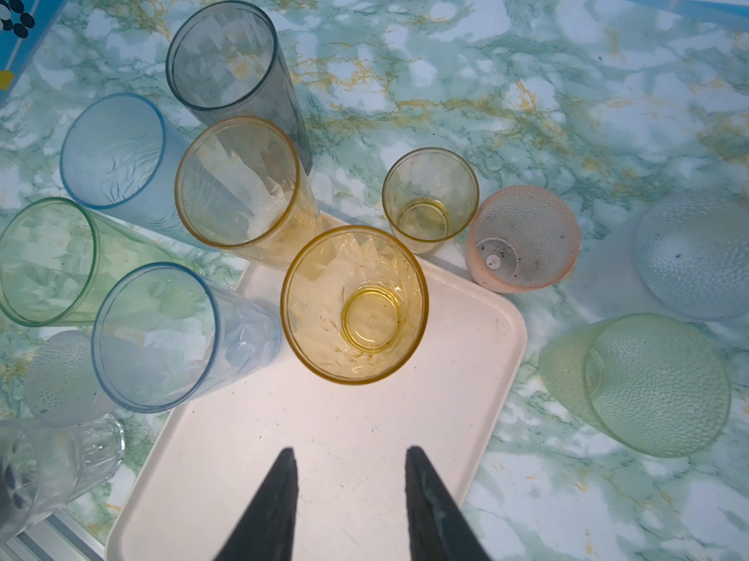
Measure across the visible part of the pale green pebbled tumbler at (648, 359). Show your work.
Real span: about 7.6 cm
Edges: (607, 434), (671, 318)
Span in pixels = sqrt((671 - 607)^2 + (434 - 318)^2) = 132 px
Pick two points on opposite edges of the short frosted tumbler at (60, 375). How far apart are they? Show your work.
Real span: about 7.5 cm
Edges: (46, 340), (80, 423)
Span in pixels = sqrt((80 - 46)^2 + (423 - 340)^2) = 90 px
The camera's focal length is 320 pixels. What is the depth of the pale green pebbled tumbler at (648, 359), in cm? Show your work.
Depth = focal length * real span / span in pixels = 320 * 7.6 / 132 = 18.4 cm
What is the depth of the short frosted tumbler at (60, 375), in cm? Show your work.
Depth = focal length * real span / span in pixels = 320 * 7.5 / 90 = 26.7 cm
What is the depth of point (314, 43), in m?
0.384
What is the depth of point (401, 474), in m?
0.287
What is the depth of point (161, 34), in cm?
42.3
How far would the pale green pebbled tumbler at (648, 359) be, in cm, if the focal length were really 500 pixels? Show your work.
Depth = focal length * real span / span in pixels = 500 * 7.6 / 132 = 28.8 cm
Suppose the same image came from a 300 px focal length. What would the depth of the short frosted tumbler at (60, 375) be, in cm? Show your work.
Depth = focal length * real span / span in pixels = 300 * 7.5 / 90 = 25.0 cm
